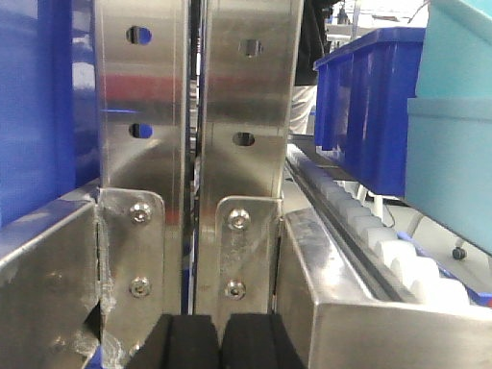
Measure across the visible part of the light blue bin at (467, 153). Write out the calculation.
True size: about 9.6 cm
Opposite edges: (467, 99), (467, 239)
Apparent size = 239 - 99 = 140 px
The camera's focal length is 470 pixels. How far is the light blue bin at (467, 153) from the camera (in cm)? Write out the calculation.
Depth = focal length * true size / apparent size = 470 * 9.6 / 140 = 32.2 cm
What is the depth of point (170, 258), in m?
0.289
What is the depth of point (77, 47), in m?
0.292
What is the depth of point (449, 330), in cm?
15.4
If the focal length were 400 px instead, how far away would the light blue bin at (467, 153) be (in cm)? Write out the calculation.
Depth = focal length * true size / apparent size = 400 * 9.6 / 140 = 27.4 cm
